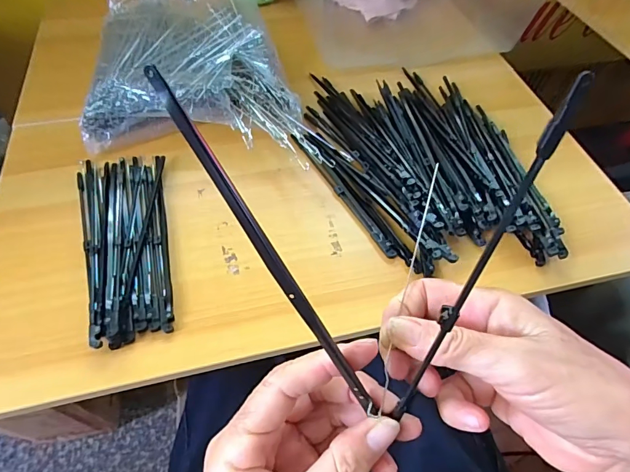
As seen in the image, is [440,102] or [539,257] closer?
[539,257]

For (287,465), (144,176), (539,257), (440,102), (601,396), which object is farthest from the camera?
(440,102)

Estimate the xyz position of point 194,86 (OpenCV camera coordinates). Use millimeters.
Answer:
(-121, -151, 408)

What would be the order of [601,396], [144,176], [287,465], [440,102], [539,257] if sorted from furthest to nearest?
[440,102] → [144,176] → [539,257] → [287,465] → [601,396]

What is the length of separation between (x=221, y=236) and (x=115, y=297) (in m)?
0.10

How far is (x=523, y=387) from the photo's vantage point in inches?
6.93

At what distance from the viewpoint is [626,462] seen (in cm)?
17.0

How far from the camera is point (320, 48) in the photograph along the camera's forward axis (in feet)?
1.72

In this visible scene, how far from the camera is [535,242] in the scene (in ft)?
1.17

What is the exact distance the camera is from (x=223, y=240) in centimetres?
35.6

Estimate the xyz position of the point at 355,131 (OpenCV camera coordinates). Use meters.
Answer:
(0.042, -0.110, 0.426)

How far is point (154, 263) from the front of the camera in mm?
336

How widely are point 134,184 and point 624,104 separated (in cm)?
142.4

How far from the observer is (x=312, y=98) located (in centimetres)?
46.7

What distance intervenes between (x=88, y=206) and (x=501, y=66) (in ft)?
1.64

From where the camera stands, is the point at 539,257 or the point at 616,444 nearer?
the point at 616,444

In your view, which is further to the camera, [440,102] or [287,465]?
[440,102]

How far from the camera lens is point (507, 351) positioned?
0.18 meters

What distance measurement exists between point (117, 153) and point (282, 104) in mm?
175

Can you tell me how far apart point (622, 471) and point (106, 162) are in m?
0.44

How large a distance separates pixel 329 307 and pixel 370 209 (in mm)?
104

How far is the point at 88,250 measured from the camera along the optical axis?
1.110ft

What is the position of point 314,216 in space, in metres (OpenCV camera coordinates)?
(-0.001, -0.018, 0.375)
